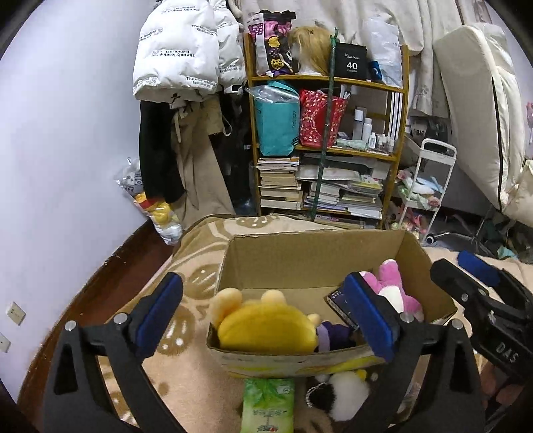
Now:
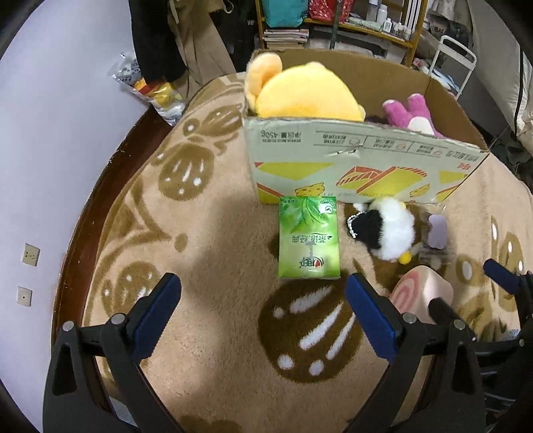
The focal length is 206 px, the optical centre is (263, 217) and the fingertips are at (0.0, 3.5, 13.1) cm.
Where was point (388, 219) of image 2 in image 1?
[341, 396]
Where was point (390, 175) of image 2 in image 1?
[344, 363]
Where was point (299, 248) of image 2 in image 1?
[258, 419]
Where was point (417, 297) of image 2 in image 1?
out of view
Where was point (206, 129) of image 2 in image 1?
[189, 290]
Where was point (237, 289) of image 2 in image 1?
out of view
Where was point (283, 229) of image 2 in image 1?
[246, 403]
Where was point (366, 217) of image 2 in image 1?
[323, 391]
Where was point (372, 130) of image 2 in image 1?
[317, 356]
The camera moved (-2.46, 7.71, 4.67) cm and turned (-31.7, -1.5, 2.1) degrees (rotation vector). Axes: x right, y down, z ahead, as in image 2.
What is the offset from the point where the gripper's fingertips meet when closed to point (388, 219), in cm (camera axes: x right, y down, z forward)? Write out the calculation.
In image 1: (341, 396)
Lens distortion: too large to triangulate
Depth ~ 15.9 cm
Right of the camera ~ 11.2 cm
Down from the camera ~ 0.2 cm
From the fingertips = (right, down, depth) - fingertips = (11.2, 0.2, 15.9) - (0.0, 3.5, 13.1) = (11.2, -3.3, 2.8) cm
Between the fingers? no
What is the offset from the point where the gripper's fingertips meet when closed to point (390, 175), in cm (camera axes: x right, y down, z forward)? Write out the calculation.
In image 1: (344, 363)
Lens distortion: too large to triangulate
Depth ~ 15.6 cm
Right of the camera ~ 11.3 cm
Down from the camera ~ -3.7 cm
From the fingertips = (right, down, depth) - fingertips = (11.3, -3.7, 15.6) - (0.0, 3.5, 13.1) = (11.3, -7.2, 2.5) cm
Between the fingers? no
